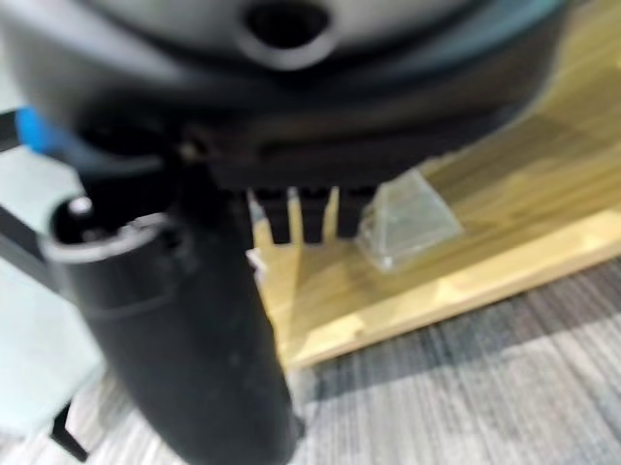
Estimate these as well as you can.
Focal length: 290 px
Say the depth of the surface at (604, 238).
Its depth is about 7.4 in.
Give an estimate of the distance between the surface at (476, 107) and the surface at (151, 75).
It comes to 2.0 in.
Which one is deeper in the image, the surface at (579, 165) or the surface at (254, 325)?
The surface at (579, 165) is deeper.
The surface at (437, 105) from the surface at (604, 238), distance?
That's roughly 8.8 in.
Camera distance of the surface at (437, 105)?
1.8 in, roughly.
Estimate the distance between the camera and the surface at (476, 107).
1.9 in.
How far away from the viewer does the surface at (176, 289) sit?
Estimated at 2.0 in.
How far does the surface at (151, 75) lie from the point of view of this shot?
The surface at (151, 75) sits about 1.6 in away.
